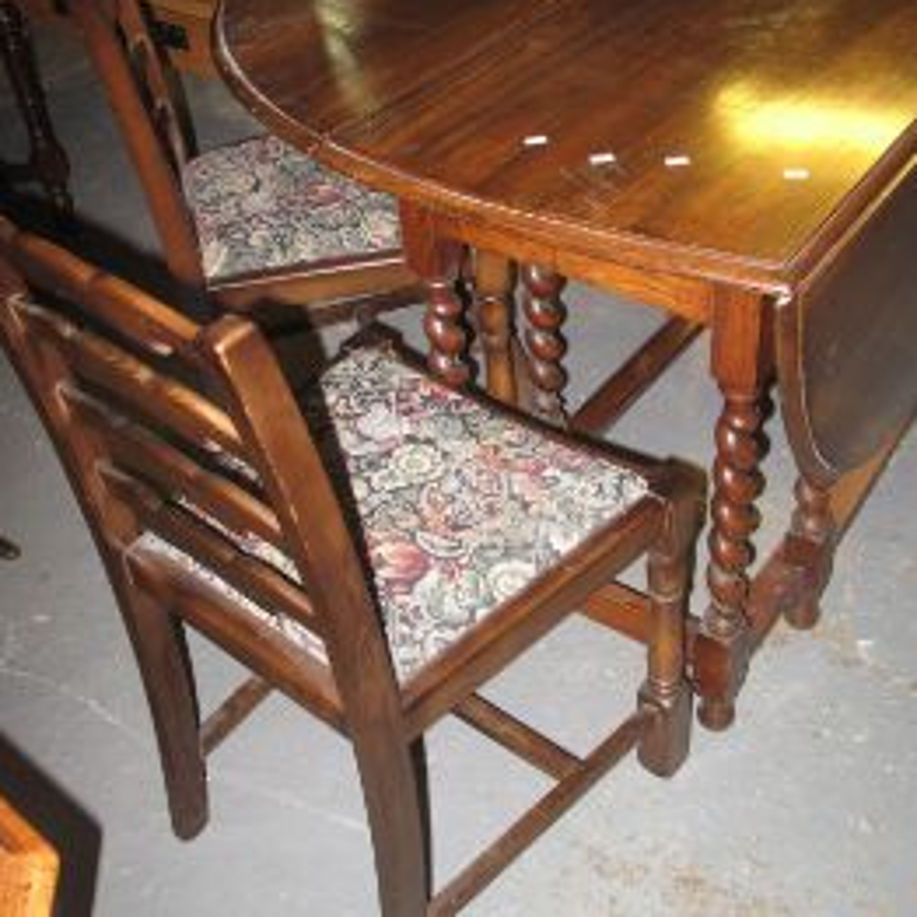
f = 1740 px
I'd like the distance from the camera to the turned wooden leg at [733, 498]. I need it in m. Tell me briefly.
Answer: The turned wooden leg at [733, 498] sits about 2.3 meters away.
Would a 0.08 meters slot accommodate the turned wooden leg at [733, 498] widthwise? (yes/no)
Answer: Yes
Determine the length of the turned wooden leg at [733, 498]. I need it in m. Tell me briefly.
Answer: That's around 0.6 meters.
